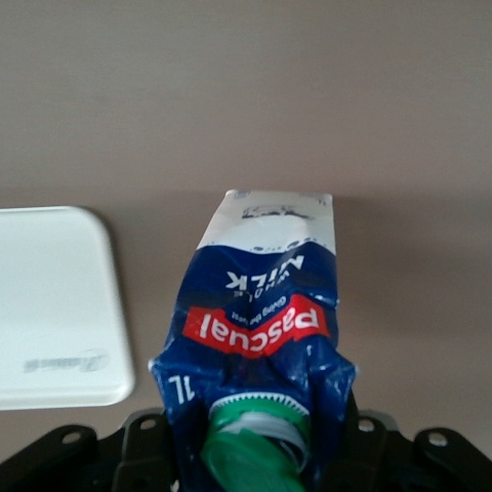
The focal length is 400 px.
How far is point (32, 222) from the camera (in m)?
0.372
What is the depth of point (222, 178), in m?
0.365
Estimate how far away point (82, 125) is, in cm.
35.0
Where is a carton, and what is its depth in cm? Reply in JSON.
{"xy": [258, 296], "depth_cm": 13.8}
